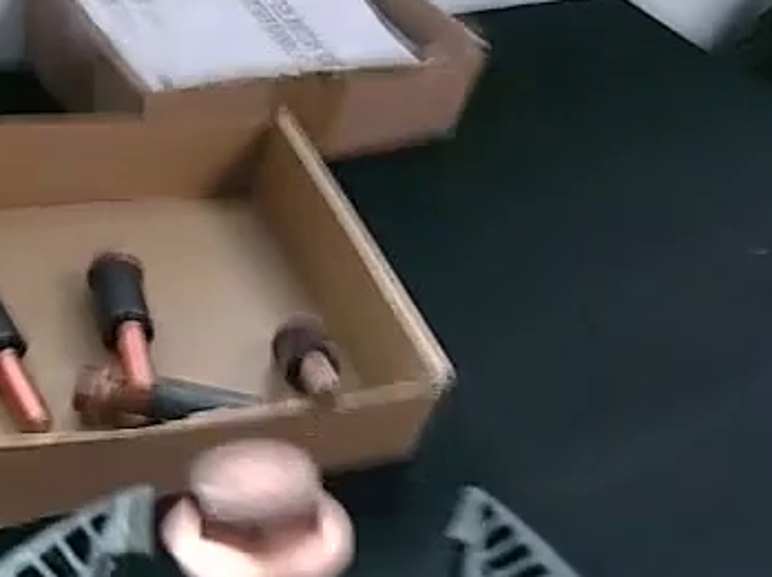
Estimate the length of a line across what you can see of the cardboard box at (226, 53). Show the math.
Actual span ≈ 21.8 cm
Opposite edges: (27, 53), (485, 53)
Span in pixels = 485 − 27 = 458 px
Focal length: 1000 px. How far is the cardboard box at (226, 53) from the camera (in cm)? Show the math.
Depth = focal length × actual span ÷ span in pixels = 1000 × 21.8 ÷ 458 = 47.6 cm
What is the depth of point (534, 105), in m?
0.510
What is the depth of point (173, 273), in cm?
38.4
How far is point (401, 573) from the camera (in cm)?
29.7
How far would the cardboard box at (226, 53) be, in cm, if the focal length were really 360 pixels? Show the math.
Depth = focal length × actual span ÷ span in pixels = 360 × 21.8 ÷ 458 = 17.1 cm
